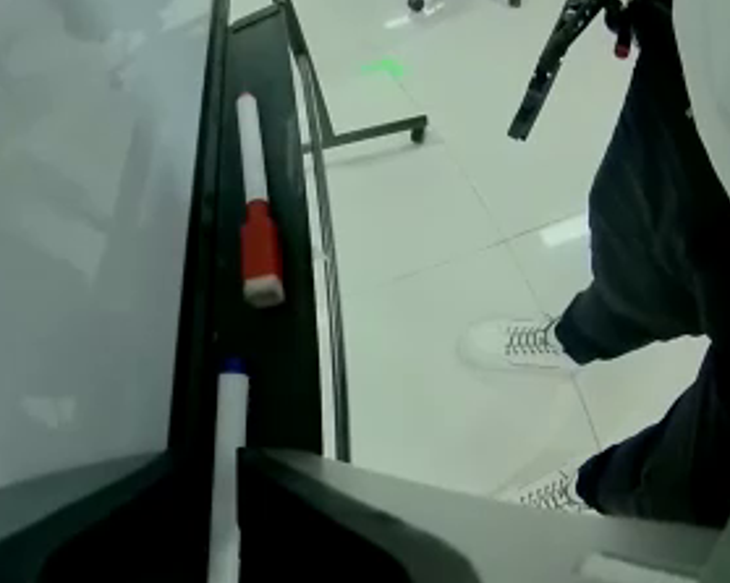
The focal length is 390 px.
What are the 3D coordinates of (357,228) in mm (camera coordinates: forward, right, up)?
(1142, -19, 179)

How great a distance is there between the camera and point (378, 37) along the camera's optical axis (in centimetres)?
152.5

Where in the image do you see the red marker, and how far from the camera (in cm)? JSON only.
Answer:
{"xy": [260, 247], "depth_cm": 14.2}

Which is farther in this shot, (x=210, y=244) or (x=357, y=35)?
(x=357, y=35)

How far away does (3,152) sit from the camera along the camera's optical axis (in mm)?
56

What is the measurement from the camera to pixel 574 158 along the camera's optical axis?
3.904 ft

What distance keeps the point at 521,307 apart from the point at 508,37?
1.130 metres

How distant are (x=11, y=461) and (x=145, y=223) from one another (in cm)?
8.1

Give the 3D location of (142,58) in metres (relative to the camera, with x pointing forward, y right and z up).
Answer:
(0.120, -0.081, 0.093)

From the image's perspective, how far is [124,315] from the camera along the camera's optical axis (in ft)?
0.311

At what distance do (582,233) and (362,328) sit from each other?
64.9 centimetres

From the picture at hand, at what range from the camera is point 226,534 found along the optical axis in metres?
0.101

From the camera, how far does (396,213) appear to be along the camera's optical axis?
1.152 metres

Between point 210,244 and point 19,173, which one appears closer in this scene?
point 19,173

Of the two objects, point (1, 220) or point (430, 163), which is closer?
point (1, 220)

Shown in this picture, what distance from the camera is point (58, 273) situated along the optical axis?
0.071 meters

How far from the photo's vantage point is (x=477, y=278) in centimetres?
105.3

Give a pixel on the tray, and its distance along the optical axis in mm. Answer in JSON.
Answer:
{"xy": [281, 359], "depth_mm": 136}
